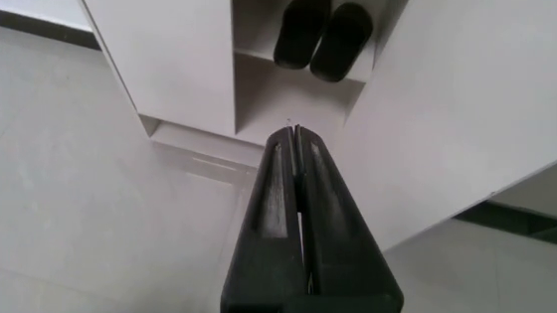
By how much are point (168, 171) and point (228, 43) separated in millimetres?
517

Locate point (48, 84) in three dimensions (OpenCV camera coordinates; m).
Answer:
(-0.769, -0.239, 1.056)

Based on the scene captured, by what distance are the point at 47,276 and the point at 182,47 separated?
68.8cm

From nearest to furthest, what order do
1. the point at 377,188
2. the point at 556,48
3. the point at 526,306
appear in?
the point at 556,48, the point at 377,188, the point at 526,306

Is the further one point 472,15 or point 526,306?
point 526,306

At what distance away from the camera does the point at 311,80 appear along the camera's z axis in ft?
3.140

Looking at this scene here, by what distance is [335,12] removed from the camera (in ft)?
2.399

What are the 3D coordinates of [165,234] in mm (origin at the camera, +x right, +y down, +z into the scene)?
(-313, 217, 889)

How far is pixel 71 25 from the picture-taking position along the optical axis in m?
1.062

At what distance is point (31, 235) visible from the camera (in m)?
0.849

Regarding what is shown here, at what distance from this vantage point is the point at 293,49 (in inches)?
26.79

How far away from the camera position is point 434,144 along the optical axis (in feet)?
1.582

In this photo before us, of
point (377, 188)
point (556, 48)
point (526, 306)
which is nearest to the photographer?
point (556, 48)

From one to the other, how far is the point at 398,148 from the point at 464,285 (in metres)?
0.588

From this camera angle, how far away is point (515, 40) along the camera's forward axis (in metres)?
0.329

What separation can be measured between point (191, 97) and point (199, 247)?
0.409 m

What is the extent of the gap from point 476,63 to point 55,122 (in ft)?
3.673

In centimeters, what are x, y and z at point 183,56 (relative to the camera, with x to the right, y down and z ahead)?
(-19.0, -19.9, 63.8)

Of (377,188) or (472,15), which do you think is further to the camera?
(377,188)

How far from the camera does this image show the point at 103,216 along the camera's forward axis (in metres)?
0.892

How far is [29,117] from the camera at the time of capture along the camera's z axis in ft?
3.268

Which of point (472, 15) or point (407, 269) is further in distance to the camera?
point (407, 269)

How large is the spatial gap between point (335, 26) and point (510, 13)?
0.416 metres
